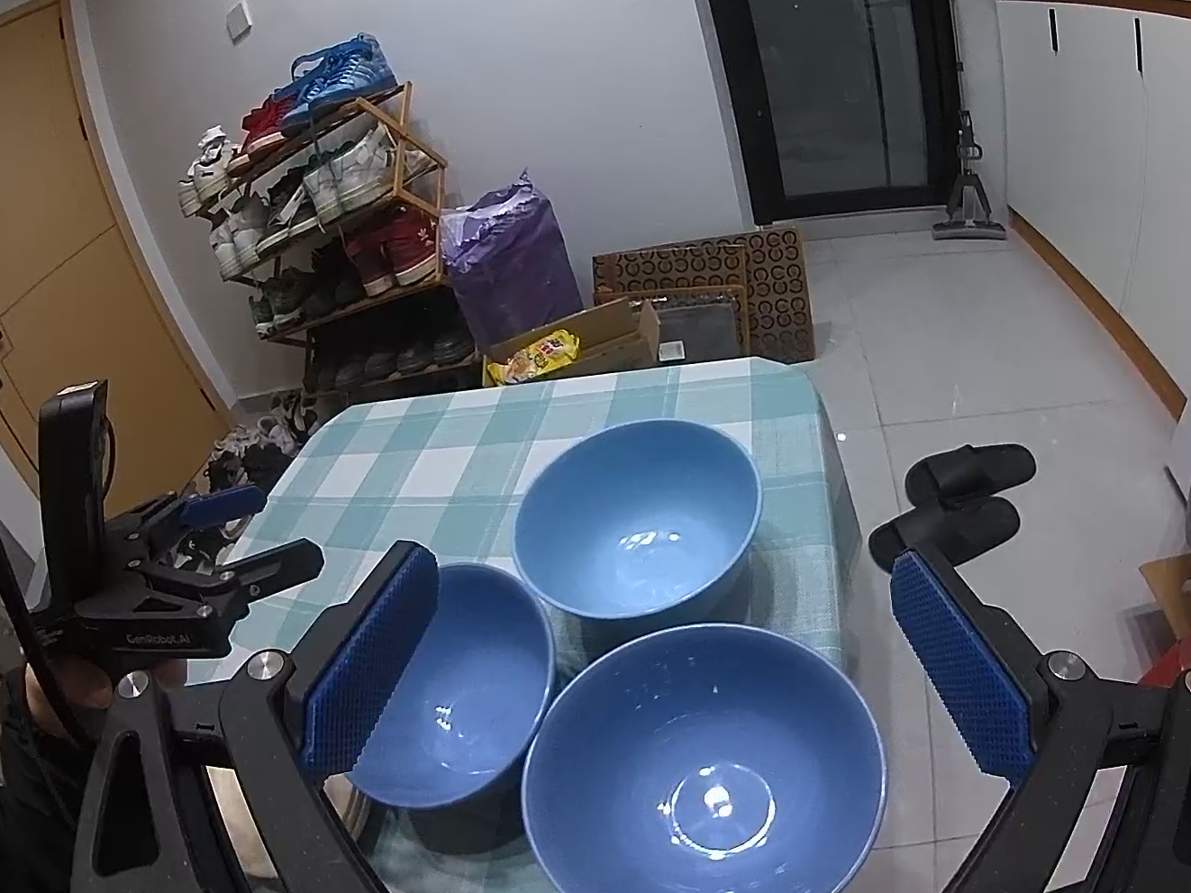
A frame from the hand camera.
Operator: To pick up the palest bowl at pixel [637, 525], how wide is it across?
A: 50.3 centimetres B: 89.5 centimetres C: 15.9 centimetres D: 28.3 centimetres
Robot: C
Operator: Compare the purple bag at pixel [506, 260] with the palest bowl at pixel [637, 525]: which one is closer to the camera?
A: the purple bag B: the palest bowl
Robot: B
